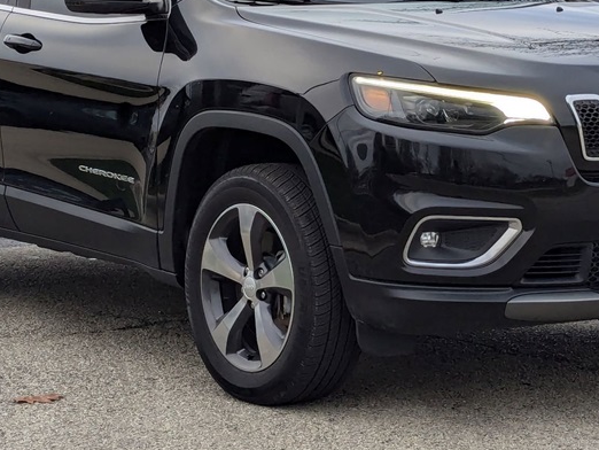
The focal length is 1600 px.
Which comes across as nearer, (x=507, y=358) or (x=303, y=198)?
(x=303, y=198)

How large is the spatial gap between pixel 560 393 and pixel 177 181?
148 centimetres

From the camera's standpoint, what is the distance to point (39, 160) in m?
6.20

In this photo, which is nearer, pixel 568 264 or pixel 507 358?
pixel 568 264

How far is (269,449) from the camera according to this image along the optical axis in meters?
4.82

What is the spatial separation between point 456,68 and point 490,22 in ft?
2.29

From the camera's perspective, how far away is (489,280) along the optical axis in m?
4.77

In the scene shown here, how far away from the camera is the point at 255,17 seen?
5362 mm

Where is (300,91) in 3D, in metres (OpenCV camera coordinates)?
(0.00, -0.42, 4.99)

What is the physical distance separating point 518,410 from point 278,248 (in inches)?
36.8

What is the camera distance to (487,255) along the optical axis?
4.75 m

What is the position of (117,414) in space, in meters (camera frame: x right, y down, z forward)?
(-0.59, 0.62, 5.26)

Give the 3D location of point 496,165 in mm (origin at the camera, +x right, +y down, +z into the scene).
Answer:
(576, -173, 4675)

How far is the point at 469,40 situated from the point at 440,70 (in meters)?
0.30

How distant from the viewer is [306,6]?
18.4 ft

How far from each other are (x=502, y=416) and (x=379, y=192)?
90cm

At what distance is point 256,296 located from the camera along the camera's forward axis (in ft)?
17.1

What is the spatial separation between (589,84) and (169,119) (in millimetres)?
1499

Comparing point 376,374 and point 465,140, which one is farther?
point 376,374

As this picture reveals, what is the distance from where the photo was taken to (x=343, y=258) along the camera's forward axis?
192 inches

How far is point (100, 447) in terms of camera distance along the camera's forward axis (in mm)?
4890
